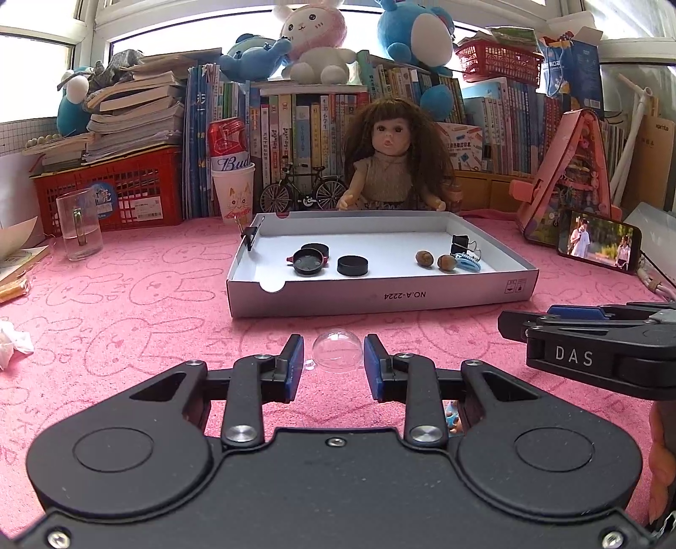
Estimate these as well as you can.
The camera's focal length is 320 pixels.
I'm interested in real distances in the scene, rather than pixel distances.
Measure the point at column 424, row 497 to the point at column 313, row 324, straight line. 216 mm
what depth is the point at column 154, row 284 at 311 mm
distance from camera to the point at column 424, row 497? 42 mm
Depth estimate for the point at column 210, row 276, please. 333 mm
Camera distance of the point at column 172, row 331? 236 mm
Give an estimate of the distance between the point at column 210, row 276 and the point at column 352, row 216. 229 mm
distance camera the point at column 313, row 324 255 mm
How far apart are the point at column 154, row 284 and the point at column 172, row 331 in real space, point to point? 105 mm
